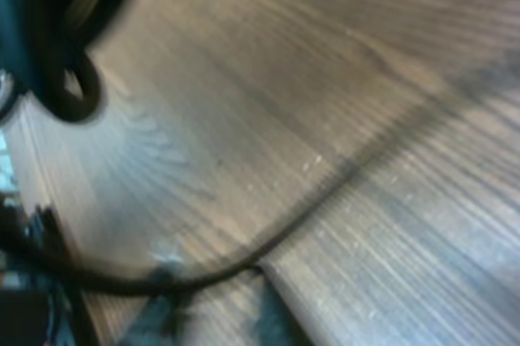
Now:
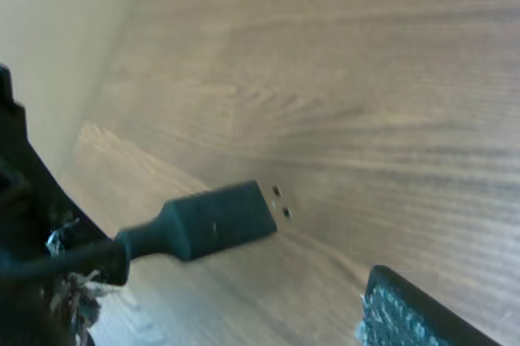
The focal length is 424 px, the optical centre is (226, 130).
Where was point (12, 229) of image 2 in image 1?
moved
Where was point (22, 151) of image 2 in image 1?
moved
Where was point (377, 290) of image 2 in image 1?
on the gripper
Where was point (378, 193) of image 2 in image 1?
out of view
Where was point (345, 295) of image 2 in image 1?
[369, 86]
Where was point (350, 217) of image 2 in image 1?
out of view
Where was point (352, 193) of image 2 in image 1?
out of view
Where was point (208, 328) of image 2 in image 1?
[206, 118]
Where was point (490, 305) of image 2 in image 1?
out of view
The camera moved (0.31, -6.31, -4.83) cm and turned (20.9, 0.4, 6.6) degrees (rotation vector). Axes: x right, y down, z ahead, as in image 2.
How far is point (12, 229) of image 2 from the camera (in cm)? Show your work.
Match in image 1: it moved, so can't triangulate
Estimated depth ≈ 13.0 cm
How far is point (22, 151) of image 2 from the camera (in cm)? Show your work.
Match in image 1: it moved, so can't triangulate
Estimated depth ≈ 14.9 cm
